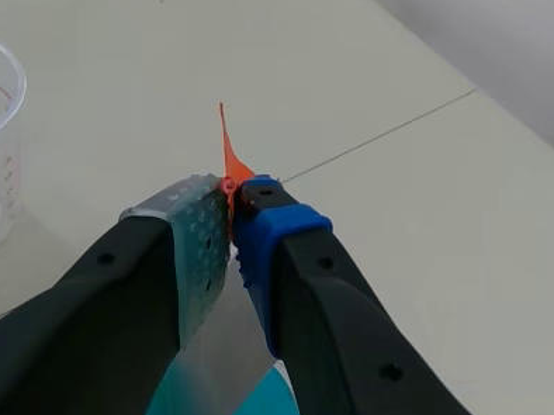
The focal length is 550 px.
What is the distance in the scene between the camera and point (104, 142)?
345 mm

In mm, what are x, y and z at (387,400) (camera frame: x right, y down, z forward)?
(12, 21, 62)

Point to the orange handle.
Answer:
(229,162)

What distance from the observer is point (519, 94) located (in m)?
0.594

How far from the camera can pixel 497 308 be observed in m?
0.346

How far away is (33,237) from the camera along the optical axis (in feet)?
0.965

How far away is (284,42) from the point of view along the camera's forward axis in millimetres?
457

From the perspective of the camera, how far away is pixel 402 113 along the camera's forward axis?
44.1 cm

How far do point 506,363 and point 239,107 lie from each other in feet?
0.792

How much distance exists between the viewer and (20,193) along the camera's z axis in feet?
1.005

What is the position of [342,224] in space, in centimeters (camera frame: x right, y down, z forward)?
(4.2, 1.1, 35.5)

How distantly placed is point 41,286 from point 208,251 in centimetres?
19.2

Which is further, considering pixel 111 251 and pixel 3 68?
pixel 3 68

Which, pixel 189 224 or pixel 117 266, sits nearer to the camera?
pixel 117 266

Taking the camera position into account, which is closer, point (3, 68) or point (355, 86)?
point (3, 68)

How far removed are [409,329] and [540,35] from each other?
1.280 ft

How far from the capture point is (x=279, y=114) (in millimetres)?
402

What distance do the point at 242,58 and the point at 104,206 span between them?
0.178m
